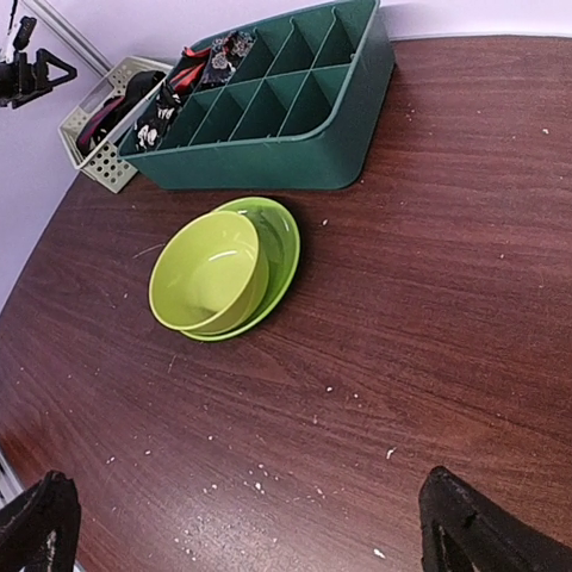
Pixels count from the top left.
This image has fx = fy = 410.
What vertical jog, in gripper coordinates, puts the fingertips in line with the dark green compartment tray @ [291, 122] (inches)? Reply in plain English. You'd move 3.2 inches up.
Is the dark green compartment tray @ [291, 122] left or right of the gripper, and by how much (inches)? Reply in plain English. About 1.7 inches right.
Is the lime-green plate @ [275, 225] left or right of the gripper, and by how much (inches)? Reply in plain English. About 1.2 inches right.
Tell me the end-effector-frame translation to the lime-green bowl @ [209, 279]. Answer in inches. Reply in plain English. Shift 1.3 inches left, 2.5 inches down and 11.4 inches forward.
